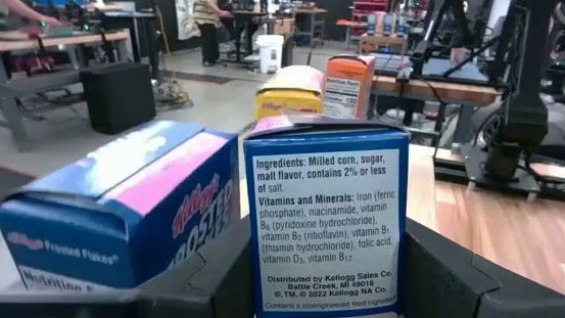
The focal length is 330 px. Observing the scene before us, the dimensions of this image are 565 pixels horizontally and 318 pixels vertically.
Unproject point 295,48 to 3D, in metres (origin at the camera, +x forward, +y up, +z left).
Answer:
(6.387, 2.108, -0.264)

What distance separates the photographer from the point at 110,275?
0.09m

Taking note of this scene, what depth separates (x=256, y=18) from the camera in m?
6.01

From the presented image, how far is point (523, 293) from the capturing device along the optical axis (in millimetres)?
55

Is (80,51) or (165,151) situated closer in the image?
(165,151)

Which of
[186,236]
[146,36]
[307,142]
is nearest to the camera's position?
[307,142]

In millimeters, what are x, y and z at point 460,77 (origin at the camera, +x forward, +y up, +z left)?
(1636, 414, -901)

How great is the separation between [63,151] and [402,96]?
2.70 metres

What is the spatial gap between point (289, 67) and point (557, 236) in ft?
1.77

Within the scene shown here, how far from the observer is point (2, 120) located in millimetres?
3001

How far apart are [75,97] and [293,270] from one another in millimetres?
4017

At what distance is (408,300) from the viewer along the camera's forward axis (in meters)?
0.08

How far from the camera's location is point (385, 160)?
81 mm

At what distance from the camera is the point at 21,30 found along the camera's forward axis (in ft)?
9.67

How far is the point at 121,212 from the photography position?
83mm

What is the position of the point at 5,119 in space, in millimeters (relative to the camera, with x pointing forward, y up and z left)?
(2967, 343, 2391)

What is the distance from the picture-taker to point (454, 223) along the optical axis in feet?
1.76

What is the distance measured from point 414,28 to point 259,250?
2165 millimetres

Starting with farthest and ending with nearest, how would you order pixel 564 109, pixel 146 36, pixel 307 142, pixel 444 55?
pixel 146 36 > pixel 444 55 > pixel 564 109 > pixel 307 142

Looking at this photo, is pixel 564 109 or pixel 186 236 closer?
pixel 186 236

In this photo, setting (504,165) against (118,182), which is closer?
(118,182)

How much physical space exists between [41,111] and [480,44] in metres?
3.68

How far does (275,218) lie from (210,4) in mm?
6194
